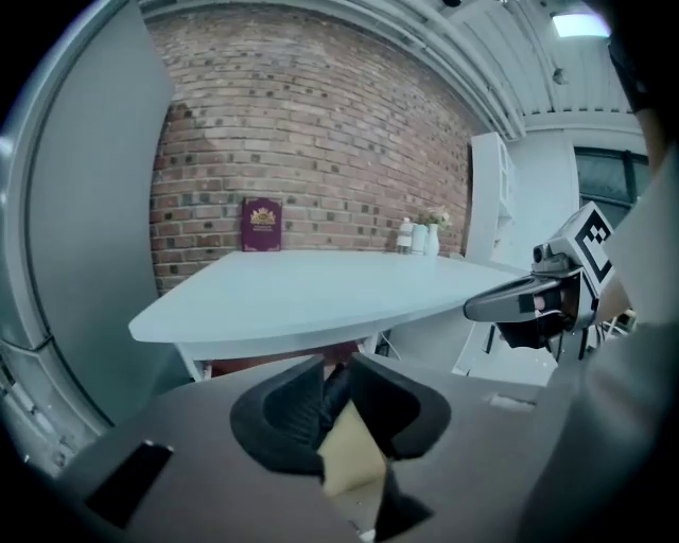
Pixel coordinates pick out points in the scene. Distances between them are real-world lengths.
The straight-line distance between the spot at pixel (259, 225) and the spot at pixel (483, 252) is 162 centimeters.
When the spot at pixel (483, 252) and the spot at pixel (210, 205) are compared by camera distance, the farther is the spot at pixel (483, 252).
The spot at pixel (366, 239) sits 87 centimeters from the camera.
